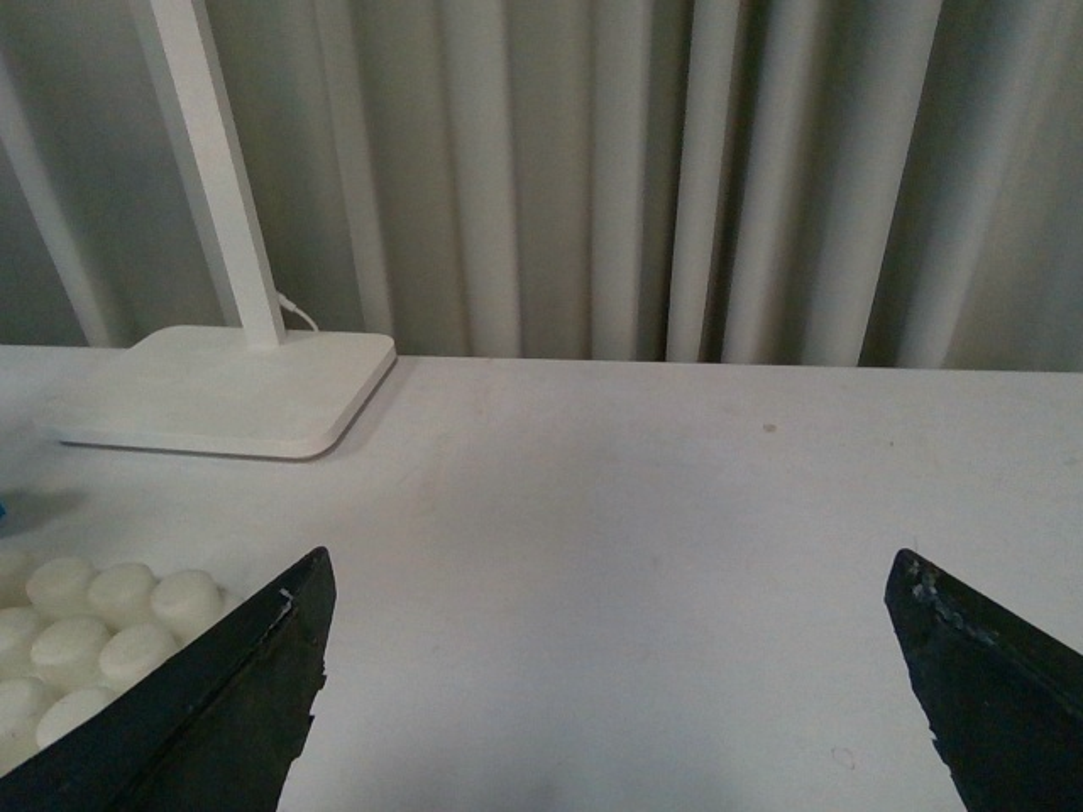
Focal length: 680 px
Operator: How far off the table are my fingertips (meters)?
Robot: 0.172
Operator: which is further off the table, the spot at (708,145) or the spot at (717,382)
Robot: spot at (708,145)
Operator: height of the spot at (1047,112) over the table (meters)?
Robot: 0.184
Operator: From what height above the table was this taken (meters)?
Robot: 0.242
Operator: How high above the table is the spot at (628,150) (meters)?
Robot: 0.162
